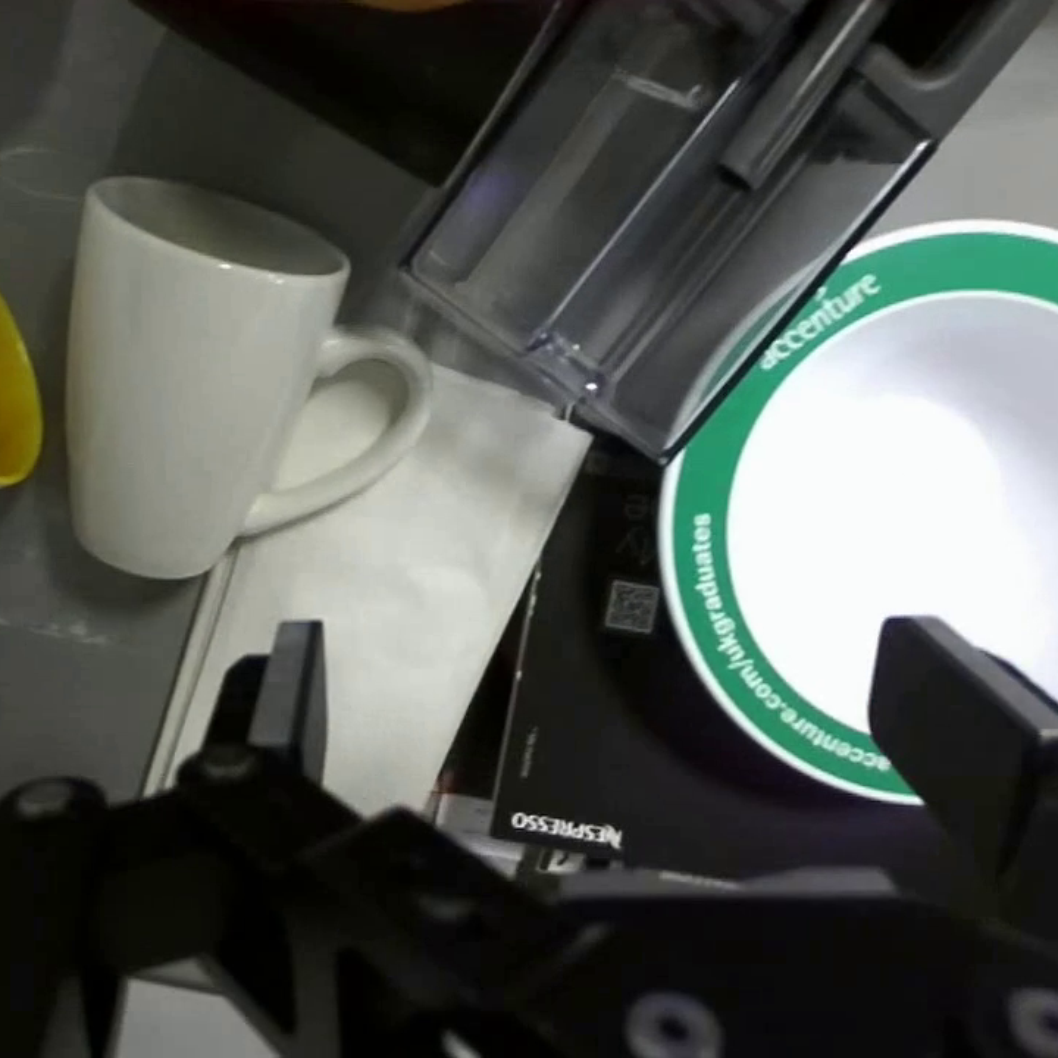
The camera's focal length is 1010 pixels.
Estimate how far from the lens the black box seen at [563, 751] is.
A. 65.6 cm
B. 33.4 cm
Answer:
B. 33.4 cm
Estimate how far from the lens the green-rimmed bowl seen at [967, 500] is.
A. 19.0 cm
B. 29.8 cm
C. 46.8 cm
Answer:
B. 29.8 cm
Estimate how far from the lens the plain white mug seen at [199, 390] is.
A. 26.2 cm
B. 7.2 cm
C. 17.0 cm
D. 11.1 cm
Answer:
A. 26.2 cm
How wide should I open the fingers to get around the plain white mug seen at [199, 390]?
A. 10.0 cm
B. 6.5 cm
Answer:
A. 10.0 cm
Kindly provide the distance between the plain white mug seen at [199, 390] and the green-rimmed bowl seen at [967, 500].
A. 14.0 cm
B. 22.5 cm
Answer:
B. 22.5 cm
